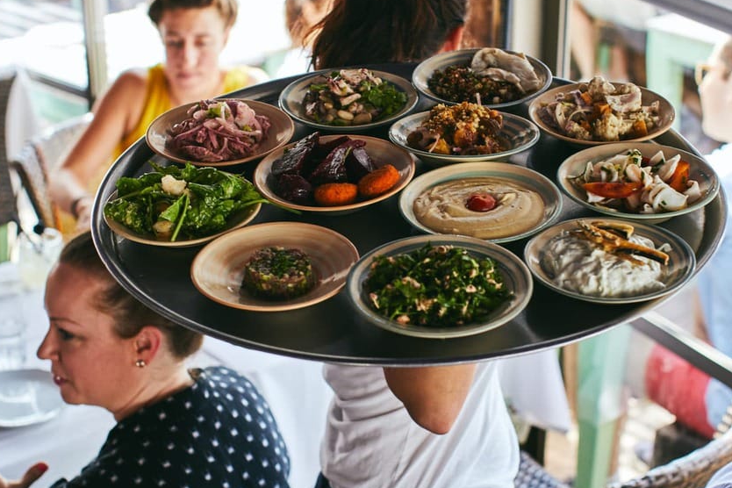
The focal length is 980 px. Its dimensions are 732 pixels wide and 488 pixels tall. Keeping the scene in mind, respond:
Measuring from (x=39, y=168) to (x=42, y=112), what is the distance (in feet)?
6.83

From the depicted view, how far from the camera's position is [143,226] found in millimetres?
1076

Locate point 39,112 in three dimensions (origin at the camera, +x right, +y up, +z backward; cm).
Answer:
(-176, 71, -531)

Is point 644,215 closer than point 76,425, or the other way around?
point 644,215

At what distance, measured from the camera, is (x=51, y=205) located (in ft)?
11.1

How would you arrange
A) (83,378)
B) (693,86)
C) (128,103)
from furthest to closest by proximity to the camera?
1. (128,103)
2. (693,86)
3. (83,378)

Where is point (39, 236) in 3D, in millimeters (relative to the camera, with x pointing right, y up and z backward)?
(-854, 19, -2574)

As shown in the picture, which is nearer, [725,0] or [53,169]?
[725,0]

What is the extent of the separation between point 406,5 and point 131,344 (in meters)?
0.85

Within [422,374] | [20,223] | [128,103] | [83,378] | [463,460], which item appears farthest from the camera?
[20,223]

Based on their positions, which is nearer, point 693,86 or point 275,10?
point 693,86

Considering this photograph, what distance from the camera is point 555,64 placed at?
10.1 feet

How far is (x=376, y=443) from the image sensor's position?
62.4 inches

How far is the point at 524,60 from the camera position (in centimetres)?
137

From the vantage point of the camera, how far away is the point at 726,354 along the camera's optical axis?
2.82 meters

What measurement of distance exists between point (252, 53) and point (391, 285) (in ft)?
12.9

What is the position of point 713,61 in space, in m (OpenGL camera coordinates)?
(0.95, 0.50, -2.71)

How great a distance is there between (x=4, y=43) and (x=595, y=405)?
12.1 ft

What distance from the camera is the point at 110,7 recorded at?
15.3 ft

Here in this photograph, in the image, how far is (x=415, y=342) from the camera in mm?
925

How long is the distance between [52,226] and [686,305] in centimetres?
211

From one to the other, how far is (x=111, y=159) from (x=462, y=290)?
253cm

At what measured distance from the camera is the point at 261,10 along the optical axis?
185 inches
